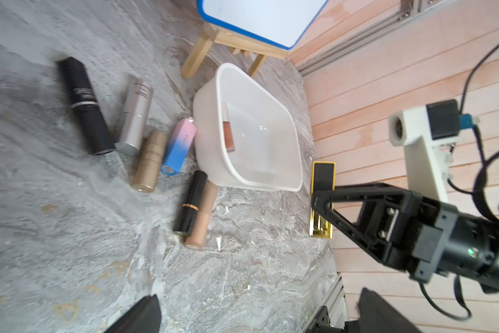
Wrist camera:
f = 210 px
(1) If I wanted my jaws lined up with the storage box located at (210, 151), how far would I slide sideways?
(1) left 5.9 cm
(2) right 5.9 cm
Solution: (1)
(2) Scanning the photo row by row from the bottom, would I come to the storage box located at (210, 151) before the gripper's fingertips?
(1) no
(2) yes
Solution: (1)
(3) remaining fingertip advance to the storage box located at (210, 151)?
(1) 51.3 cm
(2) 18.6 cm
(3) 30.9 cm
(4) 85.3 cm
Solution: (2)
